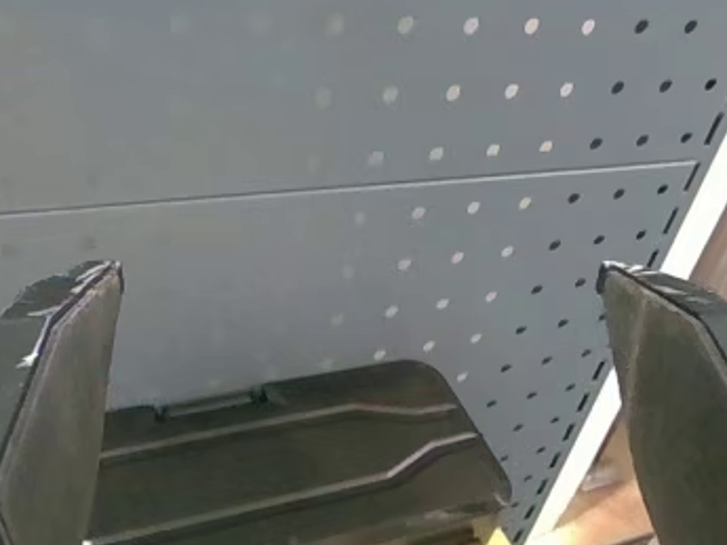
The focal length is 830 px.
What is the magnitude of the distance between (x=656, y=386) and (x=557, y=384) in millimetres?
322

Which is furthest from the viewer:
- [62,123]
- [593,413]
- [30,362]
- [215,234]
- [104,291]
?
[593,413]

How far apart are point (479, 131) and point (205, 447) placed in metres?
0.15

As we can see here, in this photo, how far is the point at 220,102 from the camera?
254 millimetres

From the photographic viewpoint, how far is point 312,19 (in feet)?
0.82

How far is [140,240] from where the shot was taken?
0.888ft

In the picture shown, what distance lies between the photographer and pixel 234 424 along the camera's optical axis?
31.3 cm

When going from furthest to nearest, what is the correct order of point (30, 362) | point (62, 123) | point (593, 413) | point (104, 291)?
1. point (593, 413)
2. point (62, 123)
3. point (104, 291)
4. point (30, 362)

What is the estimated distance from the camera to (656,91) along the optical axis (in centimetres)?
33.3

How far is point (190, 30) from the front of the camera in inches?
9.30

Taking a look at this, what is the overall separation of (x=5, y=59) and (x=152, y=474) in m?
0.15

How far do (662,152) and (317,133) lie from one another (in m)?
0.16

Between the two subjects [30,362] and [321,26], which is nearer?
[30,362]

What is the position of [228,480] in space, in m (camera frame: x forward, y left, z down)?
(0.291, 0.047, 0.073)

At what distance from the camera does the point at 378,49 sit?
267 mm

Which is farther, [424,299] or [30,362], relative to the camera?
[424,299]

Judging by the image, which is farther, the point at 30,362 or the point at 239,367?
the point at 239,367

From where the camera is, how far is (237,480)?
292mm

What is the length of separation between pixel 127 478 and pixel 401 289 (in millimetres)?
128

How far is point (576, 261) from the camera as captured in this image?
0.38 metres

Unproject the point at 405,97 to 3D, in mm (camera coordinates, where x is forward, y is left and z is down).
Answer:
(284, -14, -60)

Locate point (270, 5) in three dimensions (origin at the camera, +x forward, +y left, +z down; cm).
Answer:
(24.2, 2.7, -7.9)

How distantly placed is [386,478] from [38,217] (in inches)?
5.98
